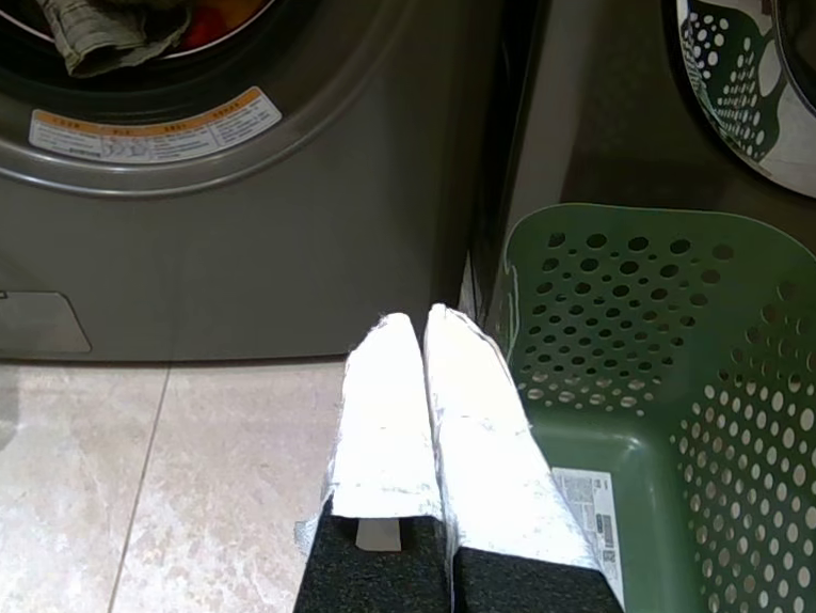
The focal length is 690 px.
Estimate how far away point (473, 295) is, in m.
0.89
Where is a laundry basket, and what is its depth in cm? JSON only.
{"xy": [675, 325], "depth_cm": 71.3}
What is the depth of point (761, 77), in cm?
55.0
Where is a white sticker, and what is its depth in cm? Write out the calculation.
Position in the image: (159, 143)
Edges: (31, 144), (282, 117)
Size in the image = √((282 − 31)² + (144 − 117)²) = 252 px
Real size ≈ 24.2 cm
Depth = focal length × real size / size in the image = 690 × 24.2 / 252 = 66.3 cm
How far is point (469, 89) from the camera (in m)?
0.62
